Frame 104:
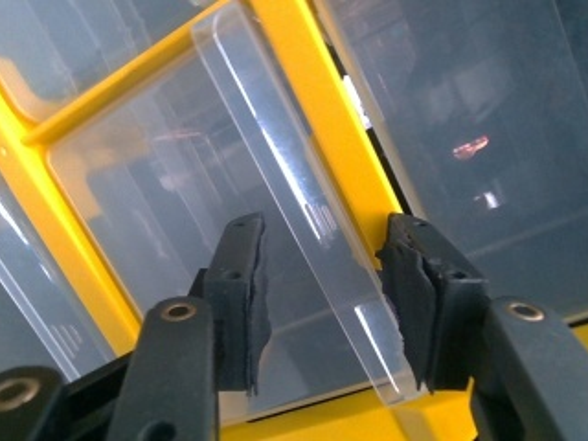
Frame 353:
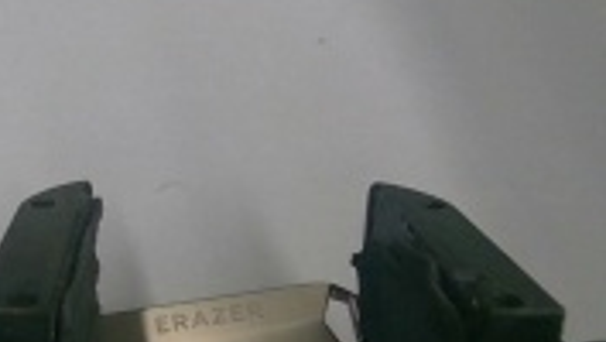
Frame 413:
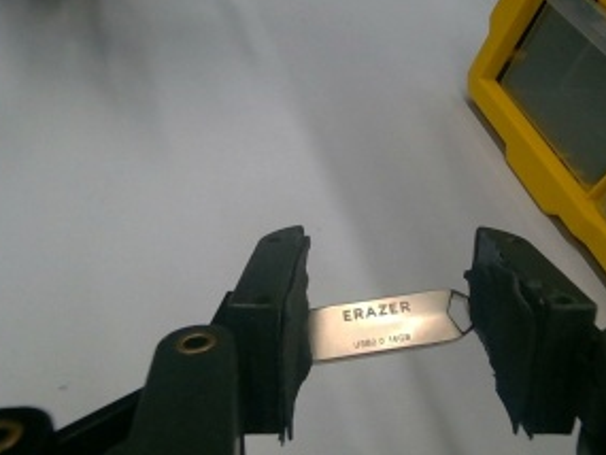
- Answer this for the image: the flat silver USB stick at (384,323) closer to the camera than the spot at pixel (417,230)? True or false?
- true
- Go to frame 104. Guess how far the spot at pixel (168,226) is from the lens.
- 4.8in
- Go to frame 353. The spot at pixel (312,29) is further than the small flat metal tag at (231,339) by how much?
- 2.3in
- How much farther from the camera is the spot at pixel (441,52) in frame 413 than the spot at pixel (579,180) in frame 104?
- 11.3in
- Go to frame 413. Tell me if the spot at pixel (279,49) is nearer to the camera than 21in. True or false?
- true
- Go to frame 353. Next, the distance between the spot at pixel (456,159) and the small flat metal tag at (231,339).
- 2.6in
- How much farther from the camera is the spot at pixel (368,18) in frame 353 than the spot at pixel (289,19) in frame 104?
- 2.4in
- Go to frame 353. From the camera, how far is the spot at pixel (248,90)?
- 5.5in
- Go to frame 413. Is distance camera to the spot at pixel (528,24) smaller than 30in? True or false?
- true
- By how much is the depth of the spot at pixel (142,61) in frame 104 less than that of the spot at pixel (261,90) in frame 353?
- 1.3in
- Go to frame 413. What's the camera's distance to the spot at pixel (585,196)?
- 10.5in
